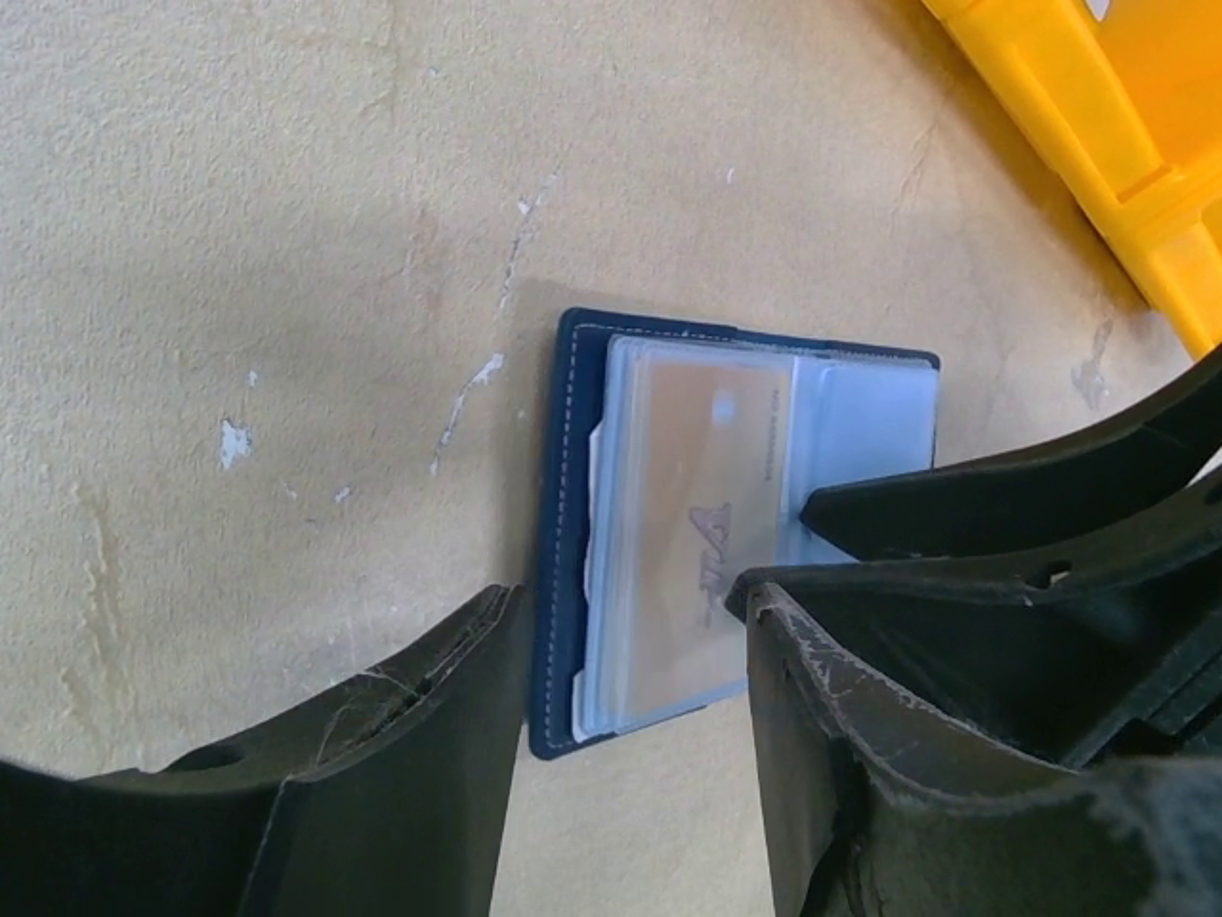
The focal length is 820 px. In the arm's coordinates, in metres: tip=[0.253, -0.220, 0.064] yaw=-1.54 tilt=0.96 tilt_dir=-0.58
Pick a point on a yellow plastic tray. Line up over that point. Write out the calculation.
Yellow plastic tray: pixel (1209, 109)
Spot straight below the gripper: (496, 556)
Offset right in the picture ≈ 0.238 m
Offset up in the picture ≈ 0.136 m
Picture right, in the arm's axes = (cos(yaw), sin(yaw)) = (cos(-1.54), sin(-1.54)) = (0.031, -1.000)
Picture up, in the arm's axes = (-sin(yaw), cos(yaw)) = (1.000, 0.031)
Move = offset right × picture right + offset up × picture up = 0.238 × (0.031, -1.000) + 0.136 × (1.000, 0.031) = (0.143, -0.234) m
Target = tip + move = (0.253, -0.220) + (0.143, -0.234) = (0.396, -0.454) m
Length of the move = √(0.143² + (-0.234)²) = 0.274 m
Already lined up (within 0.02 m)? 0.274 ≥ 0.02, so no
